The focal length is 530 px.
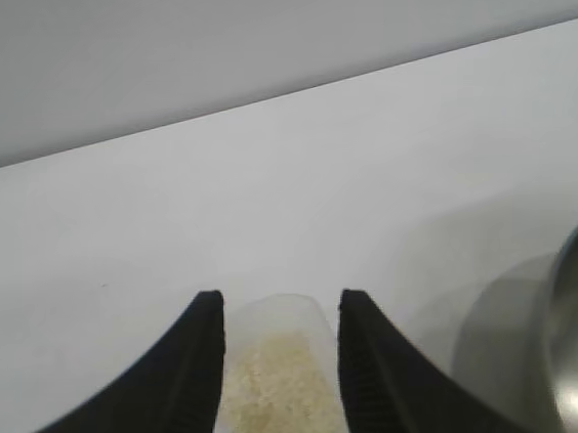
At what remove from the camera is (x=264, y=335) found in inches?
12.68

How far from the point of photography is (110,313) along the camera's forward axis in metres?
0.32

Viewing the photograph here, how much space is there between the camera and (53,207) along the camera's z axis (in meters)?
0.36

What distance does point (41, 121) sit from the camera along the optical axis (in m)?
0.35

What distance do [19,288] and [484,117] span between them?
36.7 centimetres

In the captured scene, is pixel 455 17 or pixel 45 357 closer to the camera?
pixel 45 357

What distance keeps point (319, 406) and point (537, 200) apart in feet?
0.73

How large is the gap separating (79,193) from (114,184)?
24 millimetres

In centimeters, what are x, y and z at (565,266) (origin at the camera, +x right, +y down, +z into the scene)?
(14.6, 2.7, 28.5)

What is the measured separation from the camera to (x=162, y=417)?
7.2 centimetres

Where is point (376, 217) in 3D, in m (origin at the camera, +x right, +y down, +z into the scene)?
(0.062, 0.001, 0.377)

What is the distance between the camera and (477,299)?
347 mm

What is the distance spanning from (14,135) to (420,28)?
308 mm

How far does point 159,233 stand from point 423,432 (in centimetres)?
30.3

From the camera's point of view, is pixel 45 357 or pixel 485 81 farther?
pixel 485 81

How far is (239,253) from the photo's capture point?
352mm

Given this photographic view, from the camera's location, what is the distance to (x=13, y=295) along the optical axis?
0.32m

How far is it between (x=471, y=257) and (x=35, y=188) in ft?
0.99

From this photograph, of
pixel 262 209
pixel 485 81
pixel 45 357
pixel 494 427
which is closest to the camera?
pixel 494 427

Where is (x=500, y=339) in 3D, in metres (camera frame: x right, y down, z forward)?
(0.131, 0.076, 0.332)

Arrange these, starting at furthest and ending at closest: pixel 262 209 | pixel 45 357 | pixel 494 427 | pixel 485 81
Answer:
pixel 485 81, pixel 262 209, pixel 45 357, pixel 494 427

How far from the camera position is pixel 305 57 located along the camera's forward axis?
0.40 m

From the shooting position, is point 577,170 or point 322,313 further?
point 577,170
